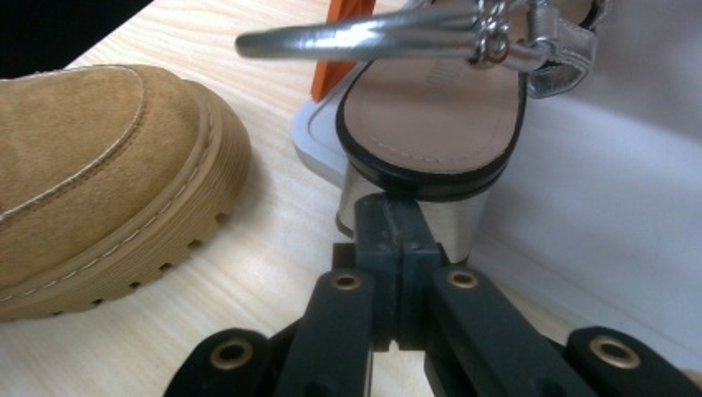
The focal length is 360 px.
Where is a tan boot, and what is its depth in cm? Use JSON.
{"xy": [125, 149], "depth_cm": 13.4}
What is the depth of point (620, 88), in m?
0.189
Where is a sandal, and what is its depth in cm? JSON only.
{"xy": [429, 114], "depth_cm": 9.6}
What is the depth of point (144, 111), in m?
0.140
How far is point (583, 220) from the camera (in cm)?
15.7
